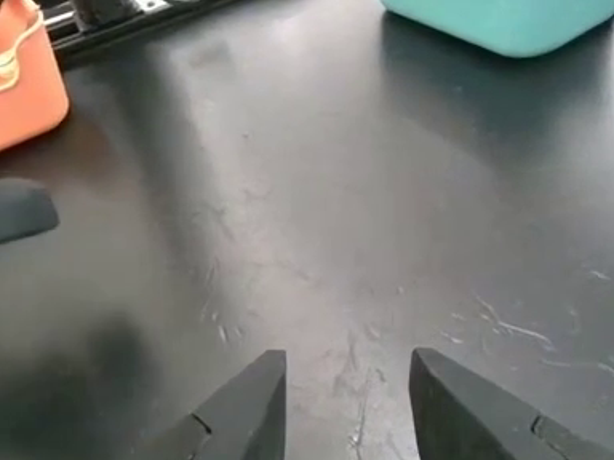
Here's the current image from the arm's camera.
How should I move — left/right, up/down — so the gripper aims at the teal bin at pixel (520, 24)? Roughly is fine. right: 0.15 m, up: 0.10 m
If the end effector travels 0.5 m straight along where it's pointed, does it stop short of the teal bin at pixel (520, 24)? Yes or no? no
